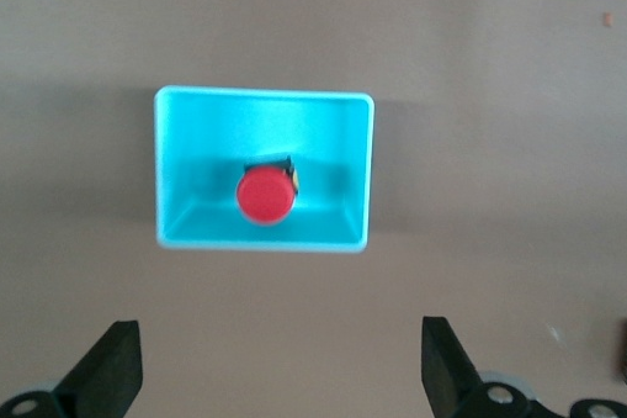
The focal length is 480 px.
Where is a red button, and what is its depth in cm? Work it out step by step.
Pixel: (265, 190)
Edge pixels: (252, 221), (279, 168)
Size in pixels = sqrt((279 - 252)^2 + (221 - 168)^2) = 59 px
Real size: about 3.9 cm
Distance = focal length * real size / size in pixels = 480 * 3.9 / 59 = 31.7 cm
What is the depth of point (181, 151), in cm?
35.9
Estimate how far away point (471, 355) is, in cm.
42.5
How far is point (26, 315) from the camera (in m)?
0.400
